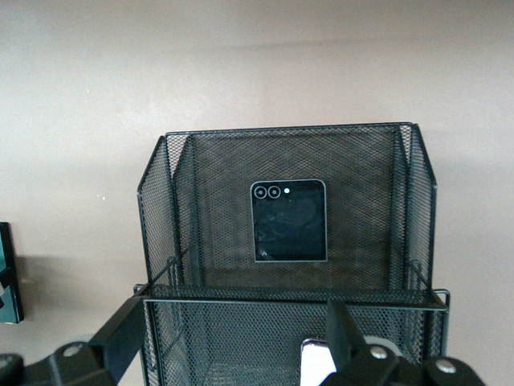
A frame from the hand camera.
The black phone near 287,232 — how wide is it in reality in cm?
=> 7.1
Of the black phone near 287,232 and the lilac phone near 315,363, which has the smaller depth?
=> lilac phone
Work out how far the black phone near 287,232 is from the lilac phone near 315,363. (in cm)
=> 11.5
